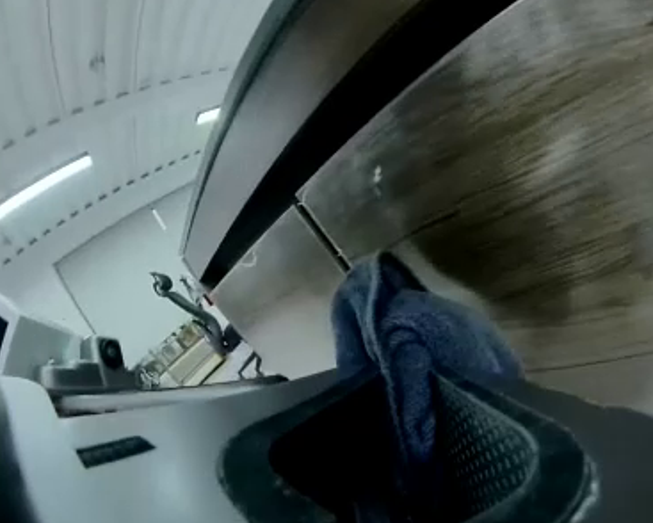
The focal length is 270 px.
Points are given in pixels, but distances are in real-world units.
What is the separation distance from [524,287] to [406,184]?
86mm

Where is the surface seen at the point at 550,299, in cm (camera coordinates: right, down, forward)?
(11.7, 2.4, 11.1)

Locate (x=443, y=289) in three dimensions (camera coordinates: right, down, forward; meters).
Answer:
(0.071, 0.018, 0.156)

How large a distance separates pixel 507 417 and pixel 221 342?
94.34 inches

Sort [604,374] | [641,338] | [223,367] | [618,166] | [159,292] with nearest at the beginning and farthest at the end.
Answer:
[618,166]
[641,338]
[604,374]
[159,292]
[223,367]

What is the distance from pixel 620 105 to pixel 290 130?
0.551 feet

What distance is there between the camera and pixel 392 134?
0.122 m

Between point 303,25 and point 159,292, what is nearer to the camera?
point 303,25

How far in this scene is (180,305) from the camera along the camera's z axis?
216.6 centimetres

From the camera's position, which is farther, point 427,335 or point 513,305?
point 513,305

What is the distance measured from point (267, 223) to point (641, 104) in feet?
0.850

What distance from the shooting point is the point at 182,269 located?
420.0cm

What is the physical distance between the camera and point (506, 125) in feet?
0.275

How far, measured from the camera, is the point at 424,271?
0.157 m

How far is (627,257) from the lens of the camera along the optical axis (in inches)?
2.86

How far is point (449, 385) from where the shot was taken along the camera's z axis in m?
0.082

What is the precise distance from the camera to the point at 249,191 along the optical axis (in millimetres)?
222

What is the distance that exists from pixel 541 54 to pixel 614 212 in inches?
2.88

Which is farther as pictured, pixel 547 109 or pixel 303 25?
pixel 303 25

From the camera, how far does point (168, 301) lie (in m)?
4.027

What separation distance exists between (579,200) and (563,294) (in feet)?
0.179

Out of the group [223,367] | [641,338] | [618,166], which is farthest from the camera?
[223,367]

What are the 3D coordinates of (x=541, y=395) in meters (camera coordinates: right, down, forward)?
(0.058, 0.041, 0.058)
